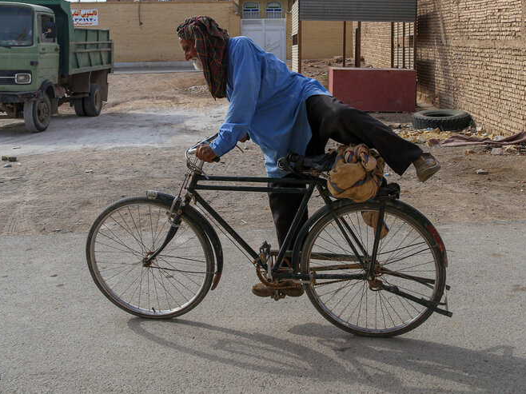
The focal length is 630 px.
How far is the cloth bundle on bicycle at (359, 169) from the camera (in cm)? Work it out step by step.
Endpoints: (358, 144), (358, 202)
True size ≈ 28.0 cm
Size in the image = 202 - 144 = 58 px
Distance = focal length · true size / size in the image = 630 · 28.0 / 58 = 304.1 cm
